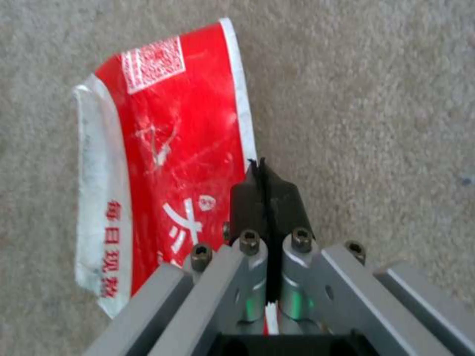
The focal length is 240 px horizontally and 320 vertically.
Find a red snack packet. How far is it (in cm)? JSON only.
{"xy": [167, 146], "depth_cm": 14.2}
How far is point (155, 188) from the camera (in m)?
0.140
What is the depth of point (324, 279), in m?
0.079
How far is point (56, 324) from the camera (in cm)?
17.4
